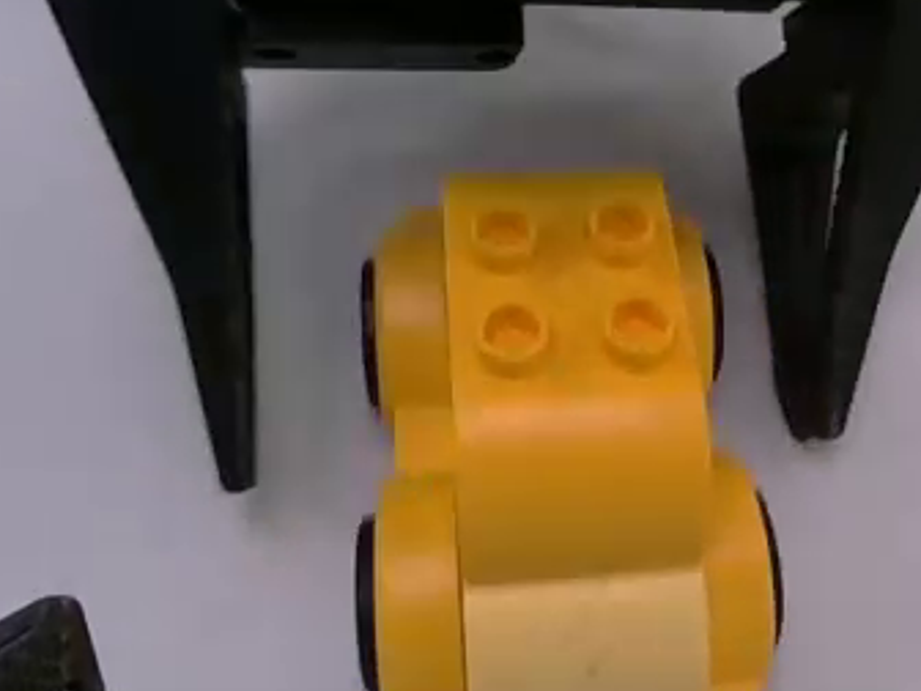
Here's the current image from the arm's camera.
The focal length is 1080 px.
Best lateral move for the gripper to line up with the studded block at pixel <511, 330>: left.
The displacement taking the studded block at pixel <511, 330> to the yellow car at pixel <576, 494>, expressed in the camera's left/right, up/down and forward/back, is 1 cm right, 2 cm down and 1 cm back.
